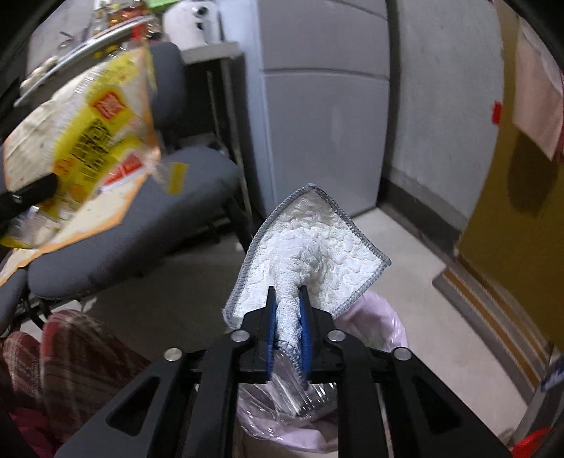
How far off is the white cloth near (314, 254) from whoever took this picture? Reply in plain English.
I'd say 14.3 cm.
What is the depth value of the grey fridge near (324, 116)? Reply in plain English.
57.1 cm, roughly.
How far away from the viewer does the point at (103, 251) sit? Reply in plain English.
Somewhere near 18.6 cm.
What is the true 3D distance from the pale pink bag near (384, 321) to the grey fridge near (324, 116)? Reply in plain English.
Roughly 56.8 cm.
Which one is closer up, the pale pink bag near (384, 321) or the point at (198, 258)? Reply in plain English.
Closer: the pale pink bag near (384, 321)
